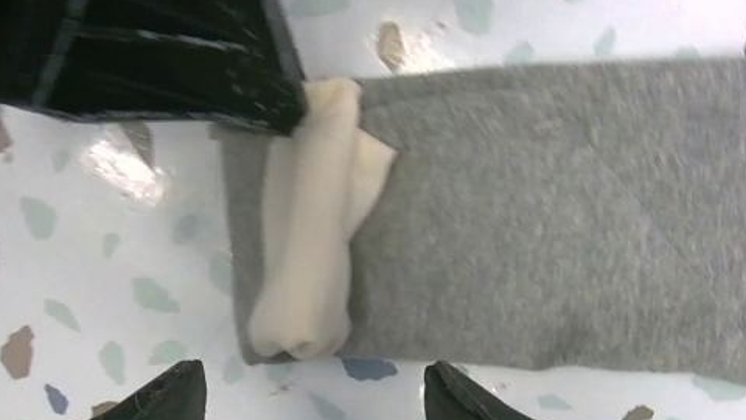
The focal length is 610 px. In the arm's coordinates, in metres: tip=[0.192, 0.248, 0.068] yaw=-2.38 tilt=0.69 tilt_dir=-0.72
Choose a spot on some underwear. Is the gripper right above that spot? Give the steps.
Underwear: at (555, 246)
Spot straight below the gripper: (315, 357)
Offset right in the image ≈ 0.074 m
Offset up in the image ≈ 0.026 m
Image right, in the arm's axes = (cos(yaw), sin(yaw)) = (cos(-2.38), sin(-2.38)) = (-0.724, -0.690)
Image up, in the arm's axes = (-sin(yaw), cos(yaw)) = (0.690, -0.724)
Move = offset right × image right + offset up × image up = 0.074 × (-0.724, -0.690) + 0.026 × (0.690, -0.724) = (-0.036, -0.070) m
Target = tip + move = (0.192, 0.248) + (-0.036, -0.070) = (0.156, 0.178) m
Length of the move = √((-0.036)² + (-0.070)²) = 0.079 m
Lined up (within 0.02 m)? 0.079 ≥ 0.02, so no
